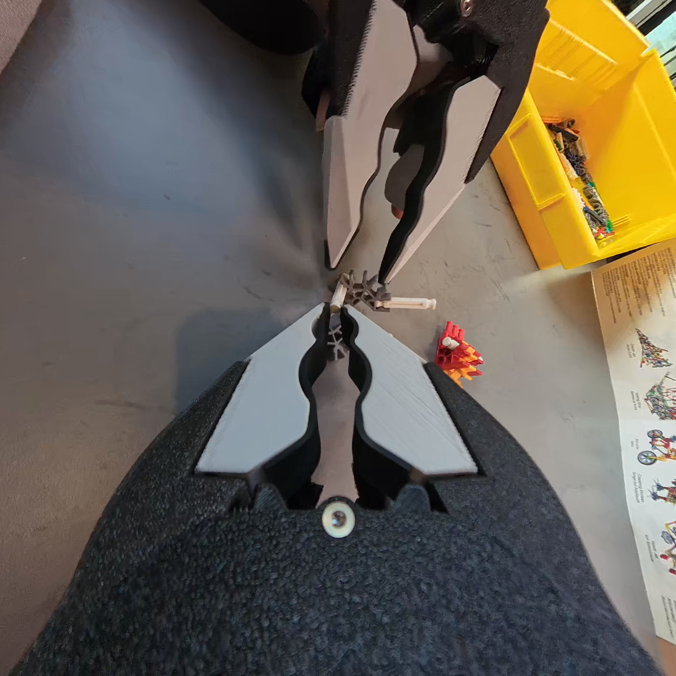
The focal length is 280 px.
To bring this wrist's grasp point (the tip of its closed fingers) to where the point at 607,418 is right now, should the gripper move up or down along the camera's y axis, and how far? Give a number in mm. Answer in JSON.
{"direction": "down", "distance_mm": 100}

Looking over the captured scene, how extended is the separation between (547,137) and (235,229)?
11.17 inches

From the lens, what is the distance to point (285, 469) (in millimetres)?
68

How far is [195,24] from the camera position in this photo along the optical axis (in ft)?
0.531

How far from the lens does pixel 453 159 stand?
0.138 metres

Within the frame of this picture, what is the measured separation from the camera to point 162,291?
0.409ft

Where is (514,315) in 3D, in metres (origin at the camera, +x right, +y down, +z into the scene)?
(0.161, -0.020, 0.257)

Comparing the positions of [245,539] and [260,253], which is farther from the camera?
[260,253]

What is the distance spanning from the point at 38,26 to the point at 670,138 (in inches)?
24.31

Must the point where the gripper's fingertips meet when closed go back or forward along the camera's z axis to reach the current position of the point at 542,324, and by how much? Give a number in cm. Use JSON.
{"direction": "forward", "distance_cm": 12.5}

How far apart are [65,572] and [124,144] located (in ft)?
0.557

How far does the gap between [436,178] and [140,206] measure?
0.139 metres

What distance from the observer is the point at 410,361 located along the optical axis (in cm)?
9.7

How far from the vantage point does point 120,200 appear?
12.4 cm

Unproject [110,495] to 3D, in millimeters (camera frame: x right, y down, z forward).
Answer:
(-82, 57, 102)

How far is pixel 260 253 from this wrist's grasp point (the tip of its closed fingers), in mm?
52

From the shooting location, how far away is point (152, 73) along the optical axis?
5.66 inches

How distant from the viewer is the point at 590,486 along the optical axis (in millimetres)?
255

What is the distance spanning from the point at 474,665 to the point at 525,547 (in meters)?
0.022

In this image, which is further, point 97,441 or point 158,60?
point 158,60

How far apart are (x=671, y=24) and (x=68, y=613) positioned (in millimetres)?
6701

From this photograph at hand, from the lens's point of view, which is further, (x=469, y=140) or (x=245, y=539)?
(x=469, y=140)

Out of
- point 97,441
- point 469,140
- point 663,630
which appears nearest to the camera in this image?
point 97,441

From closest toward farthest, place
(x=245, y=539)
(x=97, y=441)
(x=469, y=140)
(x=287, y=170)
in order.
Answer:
1. (x=245, y=539)
2. (x=97, y=441)
3. (x=469, y=140)
4. (x=287, y=170)

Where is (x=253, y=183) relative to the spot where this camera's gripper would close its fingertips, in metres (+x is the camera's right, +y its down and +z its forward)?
(-0.047, -0.072, 0.006)

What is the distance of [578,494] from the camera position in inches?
9.59

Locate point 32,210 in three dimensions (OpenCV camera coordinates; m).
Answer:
(-0.117, -0.049, 0.109)
